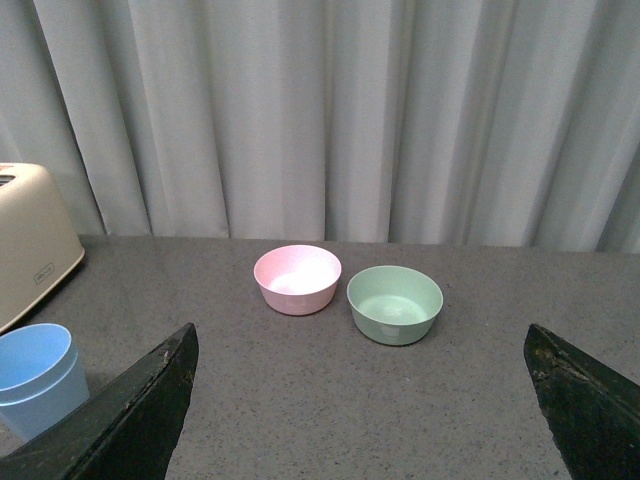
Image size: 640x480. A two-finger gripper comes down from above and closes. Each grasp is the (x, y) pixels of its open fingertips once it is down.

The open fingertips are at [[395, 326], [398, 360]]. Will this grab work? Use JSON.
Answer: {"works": true}

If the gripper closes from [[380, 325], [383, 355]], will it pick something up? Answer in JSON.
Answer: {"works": true}

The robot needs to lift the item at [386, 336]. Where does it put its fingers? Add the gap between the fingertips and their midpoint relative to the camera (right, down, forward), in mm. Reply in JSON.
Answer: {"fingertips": [[397, 361], [407, 322]], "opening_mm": 67, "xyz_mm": [96, 112, 464]}

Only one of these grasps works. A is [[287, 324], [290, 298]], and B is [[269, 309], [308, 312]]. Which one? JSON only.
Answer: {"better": "A", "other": "too_narrow"}

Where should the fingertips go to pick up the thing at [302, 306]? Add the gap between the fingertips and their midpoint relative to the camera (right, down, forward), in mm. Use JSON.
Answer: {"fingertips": [[253, 300], [314, 318]], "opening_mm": 90, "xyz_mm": [-49, 84, 519]}

